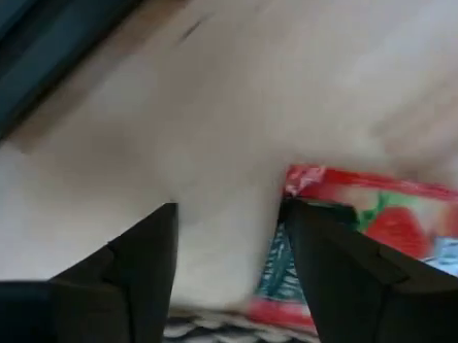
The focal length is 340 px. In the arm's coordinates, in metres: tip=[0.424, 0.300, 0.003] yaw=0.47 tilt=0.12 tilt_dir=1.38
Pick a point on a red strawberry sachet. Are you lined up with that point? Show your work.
Red strawberry sachet: at (437, 223)
Spot straight below the gripper: (235, 216)
Offset right in the image ≈ 0.068 m
Offset up in the image ≈ -0.002 m
Image right, in the arm's axes = (cos(yaw), sin(yaw)) = (cos(0.47), sin(0.47)) = (0.892, 0.453)
Image up, in the arm's axes = (-sin(yaw), cos(yaw)) = (-0.453, 0.892)
Move = offset right × image right + offset up × image up = 0.068 × (0.892, 0.453) + (-0.002) × (-0.453, 0.892) = (0.062, 0.029) m
New position = tip + move = (0.424, 0.300) + (0.062, 0.029) = (0.486, 0.329) m
Length of the move = √(0.062² + 0.029²) = 0.068 m
Lined up (within 0.02 m)? 0.068 ≥ 0.02, so no
